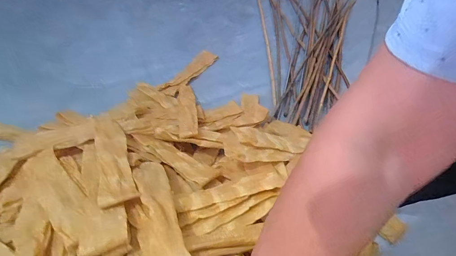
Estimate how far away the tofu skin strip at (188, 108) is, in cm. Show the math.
Opposite edges: (186, 85), (189, 137)
Physical span ≈ 19.4 cm
Apparent span = √((189 - 186)² + (137 - 85)²) = 52 px
Focal length ≈ 260 px
Depth = focal length × physical span / apparent span = 260 × 19.4 / 52 = 97.0 cm
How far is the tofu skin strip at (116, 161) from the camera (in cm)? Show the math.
Opposite edges: (107, 116), (112, 206)
Physical span ≈ 23.6 cm
Apparent span = √((112 - 107)² + (206 - 116)²) = 90 px
Depth = focal length × physical span / apparent span = 260 × 23.6 / 90 = 68.2 cm
